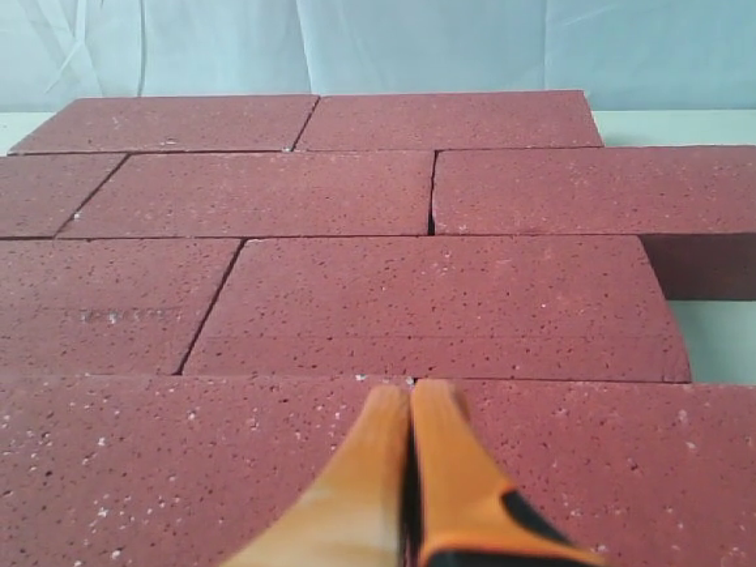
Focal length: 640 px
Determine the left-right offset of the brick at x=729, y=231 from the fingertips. Right: 18.7 centimetres.
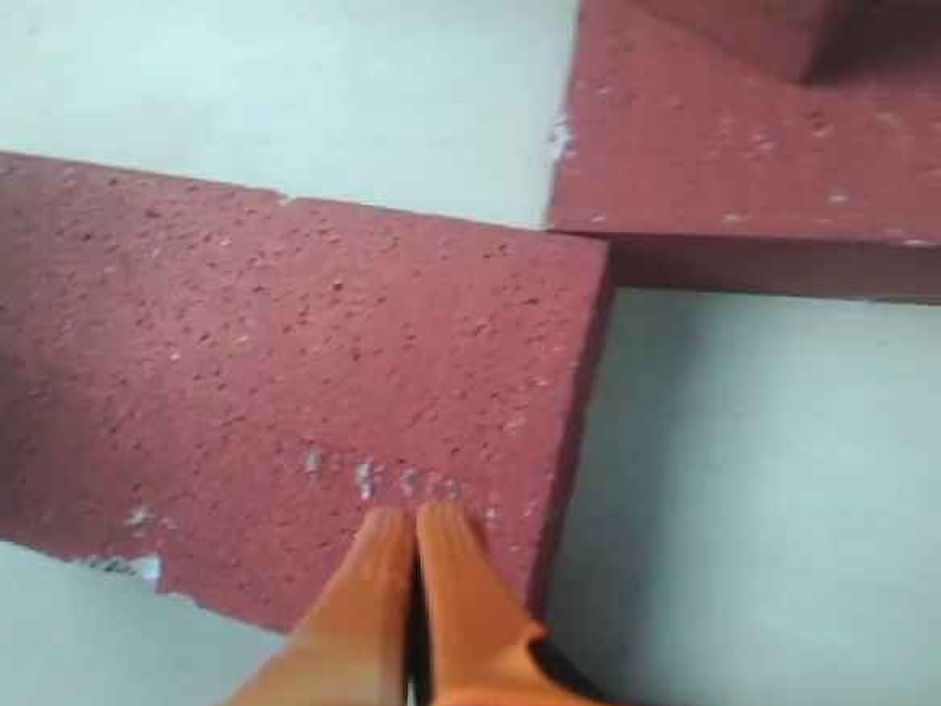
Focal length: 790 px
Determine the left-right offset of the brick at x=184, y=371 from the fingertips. Left: 6.5 centimetres.
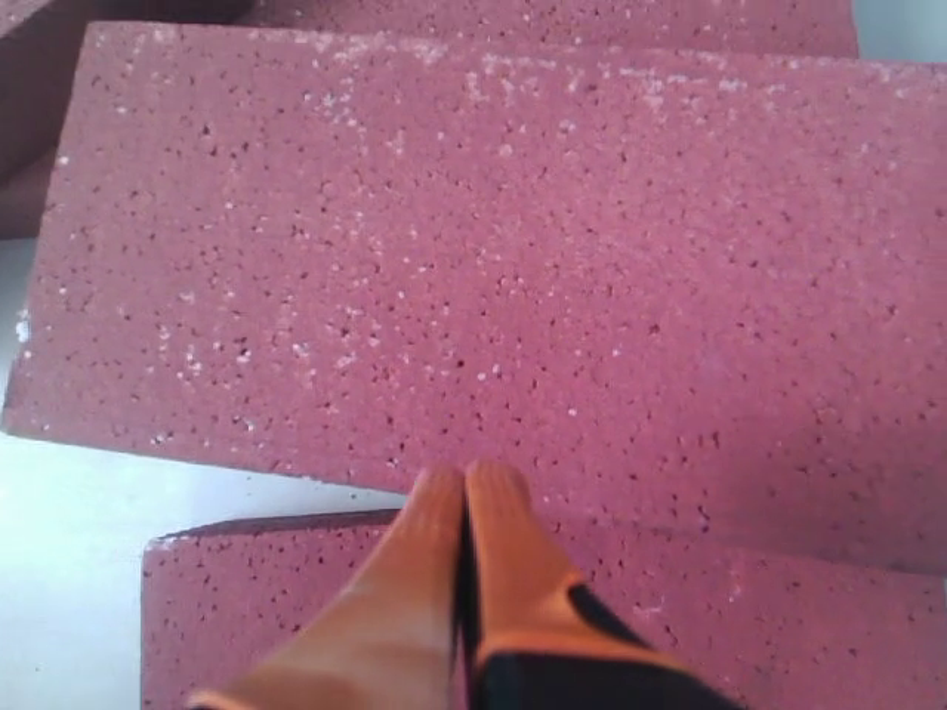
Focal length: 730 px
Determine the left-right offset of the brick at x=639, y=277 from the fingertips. Right: 4.2 centimetres.
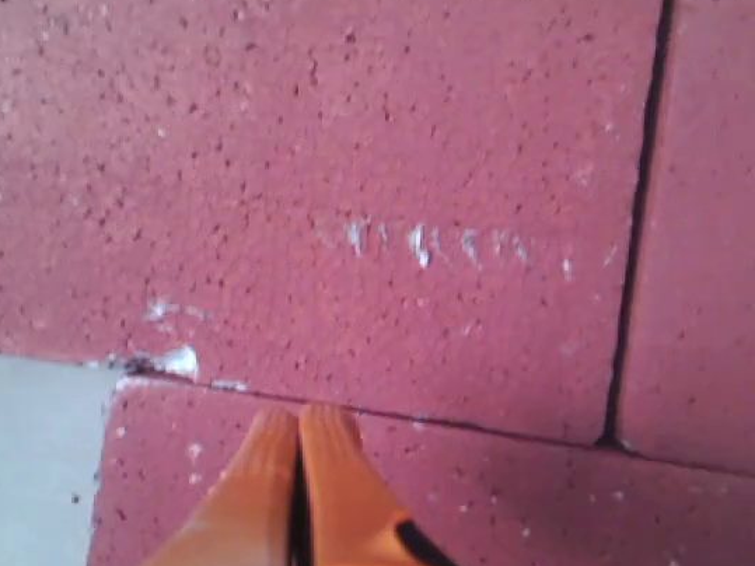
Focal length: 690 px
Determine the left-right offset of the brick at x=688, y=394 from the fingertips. Right: 9.2 centimetres.
